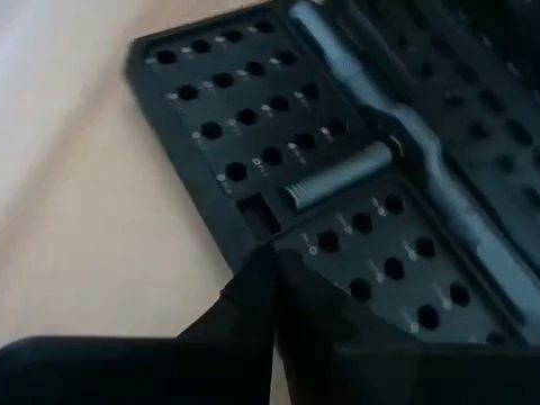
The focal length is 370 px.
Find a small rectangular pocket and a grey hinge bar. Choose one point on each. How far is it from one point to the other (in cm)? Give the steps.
Small rectangular pocket: pixel (259, 214), depth: about 12.4 cm
Grey hinge bar: pixel (451, 201), depth: about 12.7 cm
Offset across the image: about 6.8 cm
Depth offset = 12.7 - 12.4 = 0.3 cm
Total distance = sqrt(offset across the image^2 + depth offset^2) = sqrt(6.8^2 + 0.3^2) = 6.8 cm
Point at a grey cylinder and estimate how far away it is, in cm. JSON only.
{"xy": [338, 173], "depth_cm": 12.6}
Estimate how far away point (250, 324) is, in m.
0.062
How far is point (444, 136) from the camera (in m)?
0.140
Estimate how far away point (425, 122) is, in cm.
14.1
